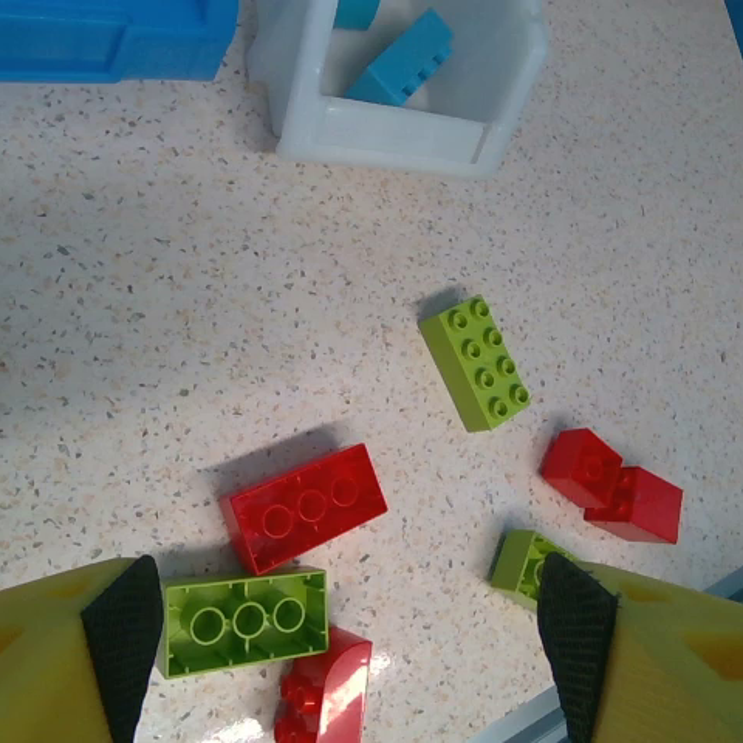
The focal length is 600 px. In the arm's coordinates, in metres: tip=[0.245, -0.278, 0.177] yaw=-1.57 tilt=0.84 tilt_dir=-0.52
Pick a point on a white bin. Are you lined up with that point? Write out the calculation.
White bin: at (452, 130)
Spot straight below the gripper: (148, 542)
Error right in the image ~ 0.118 m
Error up in the image ~ 0.192 m
Image right, in the arm's axes = (cos(yaw), sin(yaw)) = (cos(-1.57), sin(-1.57)) = (0.001, -1.000)
Image up, in the arm's axes = (-sin(yaw), cos(yaw)) = (1.000, 0.001)
Move = error right * image right + error up * image up = 0.118 * (0.001, -1.000) + 0.192 * (1.000, 0.001) = (0.192, -0.118) m
Target = tip + move = (0.245, -0.278) + (0.192, -0.118) = (0.437, -0.396) m
Distance to move = sqrt(0.192**2 + (-0.118)**2) = 0.225 m
Lined up (within 0.02 m)? 0.225 >= 0.02, so no
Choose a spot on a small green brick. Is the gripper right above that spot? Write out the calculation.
Small green brick: at (472, 359)
Spot straight below the gripper: (148, 542)
Error right in the image ~ 0.143 m
Error up in the image ~ 0.086 m
Image right, in the arm's axes = (cos(yaw), sin(yaw)) = (cos(-1.57), sin(-1.57)) = (0.001, -1.000)
Image up, in the arm's axes = (-sin(yaw), cos(yaw)) = (1.000, 0.001)
Move = error right * image right + error up * image up = 0.143 * (0.001, -1.000) + 0.086 * (1.000, 0.001) = (0.086, -0.143) m
Target = tip + move = (0.245, -0.278) + (0.086, -0.143) = (0.331, -0.421) m
Distance to move = sqrt(0.086**2 + (-0.143)**2) = 0.167 m
Lined up (within 0.02 m)? 0.167 >= 0.02, so no
